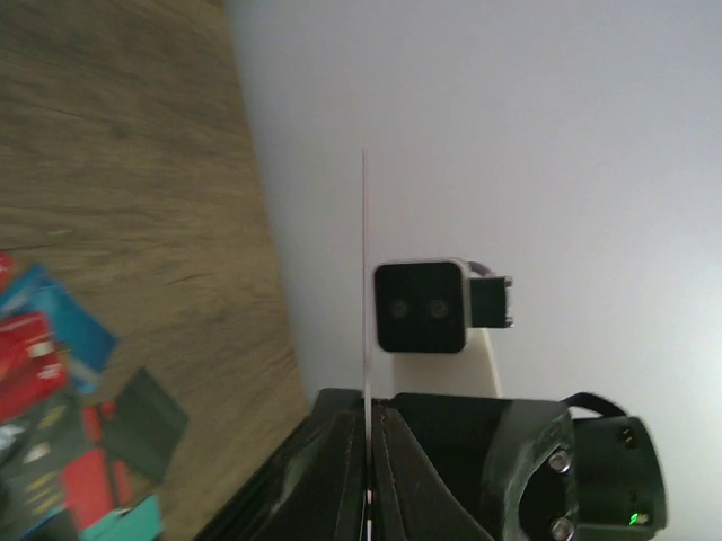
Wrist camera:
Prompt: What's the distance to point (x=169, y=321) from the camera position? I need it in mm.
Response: 445

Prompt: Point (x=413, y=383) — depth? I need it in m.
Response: 0.207

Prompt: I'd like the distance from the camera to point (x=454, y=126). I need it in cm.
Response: 62.7

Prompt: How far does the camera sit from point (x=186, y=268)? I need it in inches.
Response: 19.0

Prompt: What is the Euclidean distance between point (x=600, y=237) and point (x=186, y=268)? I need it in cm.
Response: 52.8

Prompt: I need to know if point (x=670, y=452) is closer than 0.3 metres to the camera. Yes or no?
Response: no

